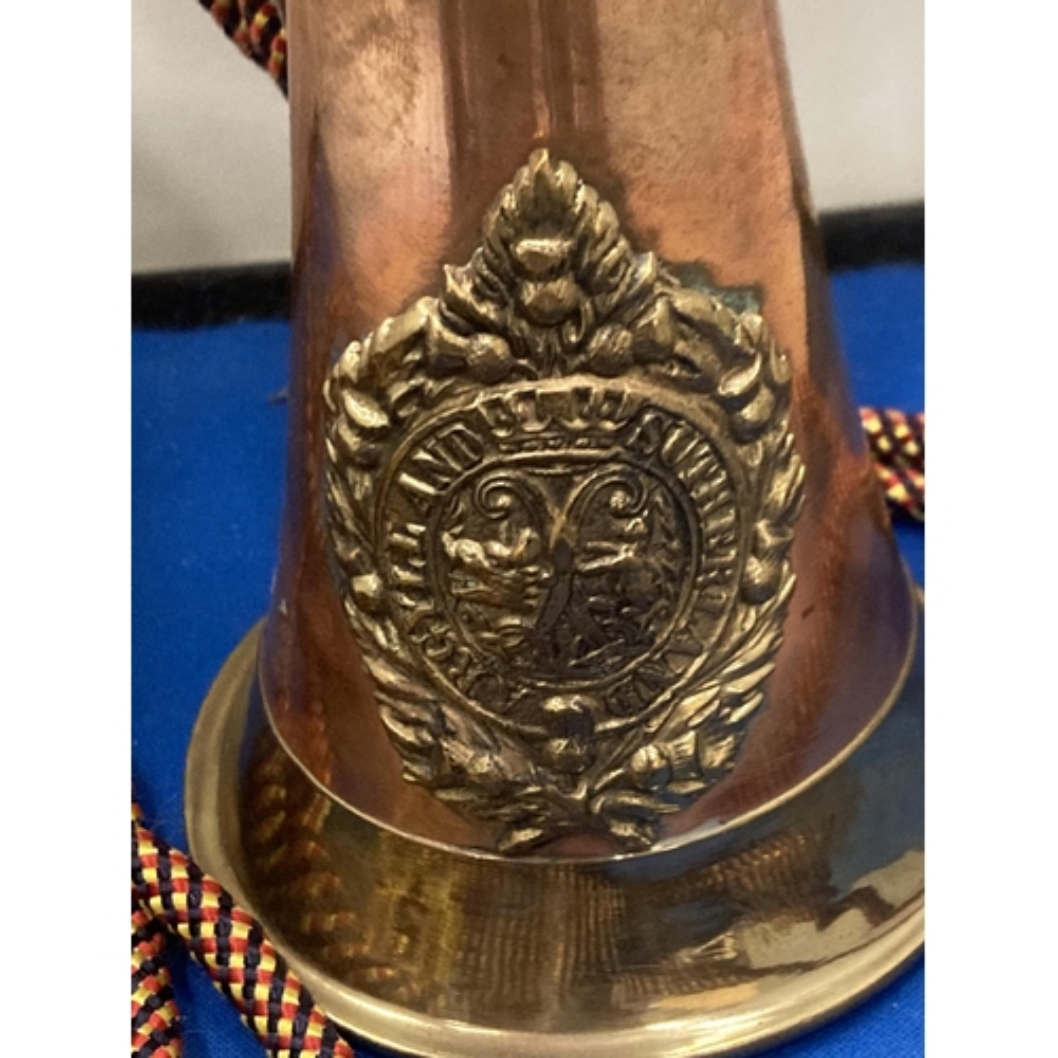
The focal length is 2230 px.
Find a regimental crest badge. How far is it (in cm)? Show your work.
Position in the image: (561, 519)
Endpoints: (542, 151), (574, 830)
Span in the image = sqrt((574 - 542)^2 + (830 - 151)^2) = 680 px
True span: about 8.5 cm
Distance from the camera = focal length * true span / span in the image = 2230 * 8.5 / 680 = 27.9 cm
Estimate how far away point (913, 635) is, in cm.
31.5
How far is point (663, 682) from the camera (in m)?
0.29
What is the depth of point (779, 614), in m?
0.29
